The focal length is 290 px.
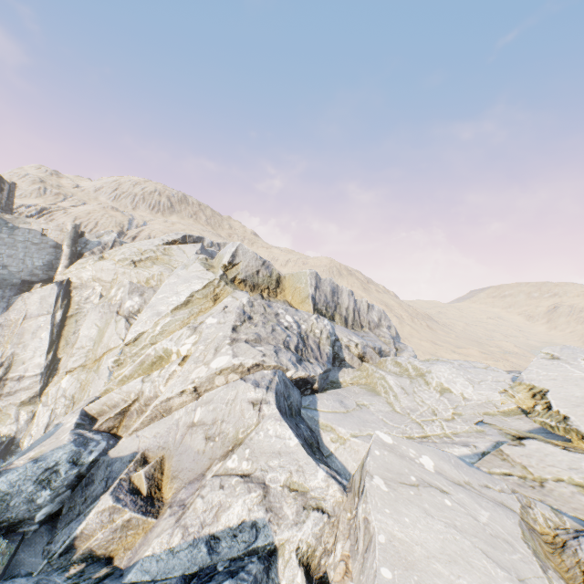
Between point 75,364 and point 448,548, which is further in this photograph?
point 75,364

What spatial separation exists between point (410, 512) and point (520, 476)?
434cm

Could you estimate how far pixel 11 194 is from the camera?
3369 cm

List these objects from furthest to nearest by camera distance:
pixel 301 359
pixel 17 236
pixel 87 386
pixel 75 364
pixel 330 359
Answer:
pixel 17 236 > pixel 75 364 > pixel 87 386 > pixel 330 359 > pixel 301 359

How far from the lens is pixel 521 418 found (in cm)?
934

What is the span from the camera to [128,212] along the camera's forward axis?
7719 cm

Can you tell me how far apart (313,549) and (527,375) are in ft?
33.7

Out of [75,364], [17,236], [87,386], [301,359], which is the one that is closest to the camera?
[301,359]

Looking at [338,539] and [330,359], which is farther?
[330,359]

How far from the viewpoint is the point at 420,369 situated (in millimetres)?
13820

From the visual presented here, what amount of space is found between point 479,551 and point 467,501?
0.87m

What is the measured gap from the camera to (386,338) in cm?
2588

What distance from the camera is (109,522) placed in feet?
21.5

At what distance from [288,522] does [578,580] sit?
13.9 feet

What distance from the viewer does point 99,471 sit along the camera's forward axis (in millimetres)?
9141

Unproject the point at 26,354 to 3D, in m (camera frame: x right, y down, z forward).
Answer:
(-21.81, 5.12, 23.94)

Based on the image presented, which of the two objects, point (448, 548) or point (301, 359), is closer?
point (448, 548)

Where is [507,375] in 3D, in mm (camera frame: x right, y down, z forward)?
(9371, 3626, 12680)

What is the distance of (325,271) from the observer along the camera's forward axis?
74062 millimetres

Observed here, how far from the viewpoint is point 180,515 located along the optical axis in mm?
6145

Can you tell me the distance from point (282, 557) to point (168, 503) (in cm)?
346

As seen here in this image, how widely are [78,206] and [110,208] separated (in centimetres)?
855

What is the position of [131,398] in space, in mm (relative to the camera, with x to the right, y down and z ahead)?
(-6303, 4184, 11492)
